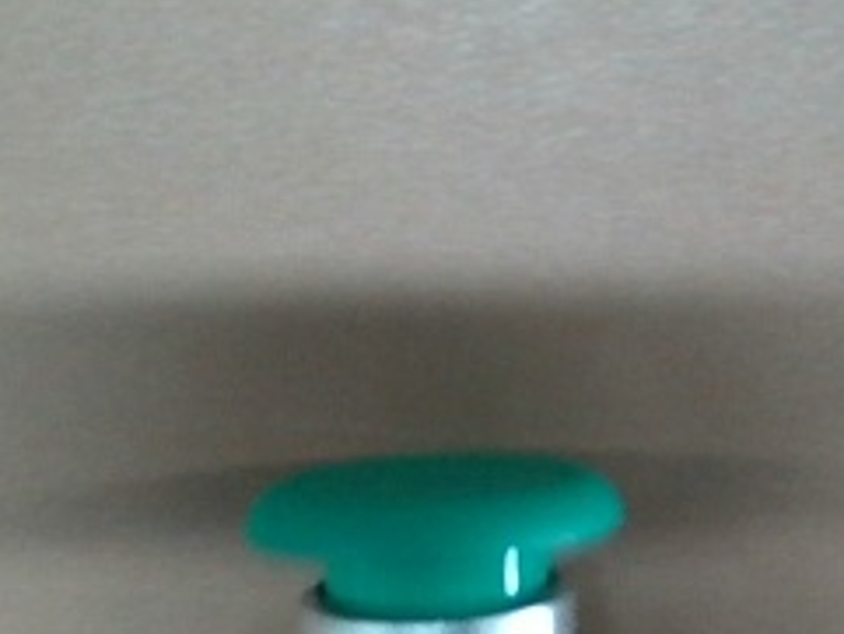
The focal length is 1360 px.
How long is the green-capped button physically? Measure in m. Round it.
Answer:
0.04
